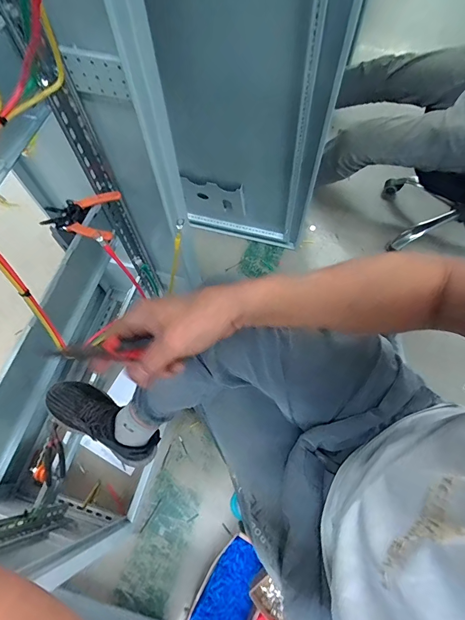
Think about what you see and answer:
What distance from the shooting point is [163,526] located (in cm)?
100.3

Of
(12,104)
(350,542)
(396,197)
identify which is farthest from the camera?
(396,197)

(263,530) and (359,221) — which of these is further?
(359,221)

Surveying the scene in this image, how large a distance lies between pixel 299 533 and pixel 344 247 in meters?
1.05

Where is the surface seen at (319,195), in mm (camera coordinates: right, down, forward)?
(338, -444, 1375)

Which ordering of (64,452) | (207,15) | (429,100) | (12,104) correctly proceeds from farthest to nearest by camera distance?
1. (429,100)
2. (64,452)
3. (207,15)
4. (12,104)

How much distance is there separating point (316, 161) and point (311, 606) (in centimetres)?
83.2

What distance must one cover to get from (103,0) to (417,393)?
0.62 m

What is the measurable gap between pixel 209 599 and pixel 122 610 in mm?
227

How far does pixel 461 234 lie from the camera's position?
1.28 metres

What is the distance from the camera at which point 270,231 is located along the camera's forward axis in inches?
50.31

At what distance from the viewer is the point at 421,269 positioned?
366 millimetres

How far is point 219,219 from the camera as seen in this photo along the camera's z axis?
1.29m

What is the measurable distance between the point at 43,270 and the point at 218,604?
1123mm

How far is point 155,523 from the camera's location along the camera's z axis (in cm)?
100.7

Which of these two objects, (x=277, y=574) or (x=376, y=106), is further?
(x=376, y=106)

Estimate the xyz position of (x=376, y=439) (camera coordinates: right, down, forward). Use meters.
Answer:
(0.197, 0.178, 0.487)

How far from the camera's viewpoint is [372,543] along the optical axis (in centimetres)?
29.5

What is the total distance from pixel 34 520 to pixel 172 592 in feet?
1.39

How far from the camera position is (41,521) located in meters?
0.81

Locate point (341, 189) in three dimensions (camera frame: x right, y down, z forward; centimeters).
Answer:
(42.1, -46.4, 137.1)

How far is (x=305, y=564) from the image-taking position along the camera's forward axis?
1.529 feet
